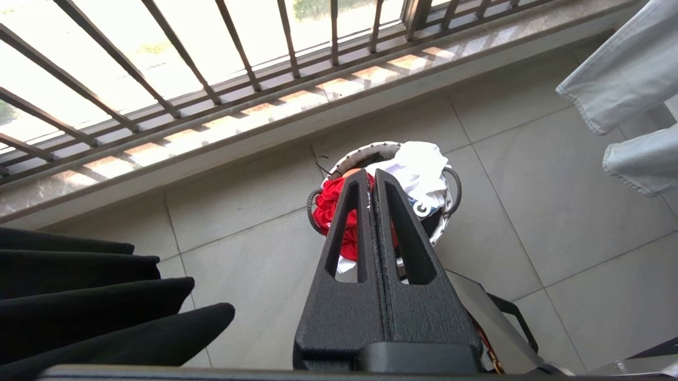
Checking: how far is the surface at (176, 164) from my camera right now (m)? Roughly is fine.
Looks like 1.22 m.
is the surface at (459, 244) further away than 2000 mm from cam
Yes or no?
No
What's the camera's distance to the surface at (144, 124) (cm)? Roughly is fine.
The surface at (144, 124) sits about 110 cm away.
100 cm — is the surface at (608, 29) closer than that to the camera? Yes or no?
No
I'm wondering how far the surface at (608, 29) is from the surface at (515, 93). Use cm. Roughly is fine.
My estimate is 51 cm.
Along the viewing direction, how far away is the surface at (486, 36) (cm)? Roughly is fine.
It's 132 cm away.
